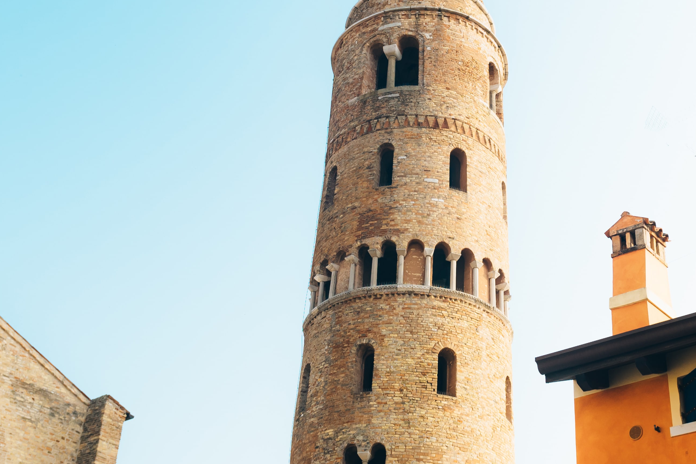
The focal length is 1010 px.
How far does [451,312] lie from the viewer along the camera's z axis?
2235 cm

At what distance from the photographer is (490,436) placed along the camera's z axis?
70.7ft

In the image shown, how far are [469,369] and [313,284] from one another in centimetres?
456

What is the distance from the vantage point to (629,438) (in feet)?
40.8

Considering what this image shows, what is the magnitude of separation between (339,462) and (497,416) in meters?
3.68

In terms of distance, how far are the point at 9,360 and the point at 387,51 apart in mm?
11792

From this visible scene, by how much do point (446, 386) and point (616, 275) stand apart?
27.0ft

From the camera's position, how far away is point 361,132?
25297 millimetres

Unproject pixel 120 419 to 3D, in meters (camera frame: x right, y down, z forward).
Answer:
(-4.99, 4.17, 23.28)

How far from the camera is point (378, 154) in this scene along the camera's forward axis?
24.7 m

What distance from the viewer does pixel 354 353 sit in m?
22.0

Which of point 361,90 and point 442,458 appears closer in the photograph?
point 442,458

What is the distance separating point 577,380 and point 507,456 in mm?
9129

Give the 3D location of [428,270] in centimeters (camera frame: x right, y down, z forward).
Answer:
(187, 86, 2280)

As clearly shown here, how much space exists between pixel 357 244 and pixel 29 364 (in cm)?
756

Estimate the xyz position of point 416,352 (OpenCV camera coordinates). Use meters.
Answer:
(1.51, 2.57, 21.63)

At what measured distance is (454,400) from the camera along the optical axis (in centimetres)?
2135

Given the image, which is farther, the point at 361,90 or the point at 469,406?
the point at 361,90

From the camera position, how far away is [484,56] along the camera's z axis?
27.0m

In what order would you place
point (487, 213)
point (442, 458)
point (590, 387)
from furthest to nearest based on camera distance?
point (487, 213) → point (442, 458) → point (590, 387)

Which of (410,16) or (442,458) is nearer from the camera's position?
(442,458)

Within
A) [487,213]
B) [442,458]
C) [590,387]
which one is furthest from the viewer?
[487,213]

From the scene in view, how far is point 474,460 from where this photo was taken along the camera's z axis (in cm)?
2092
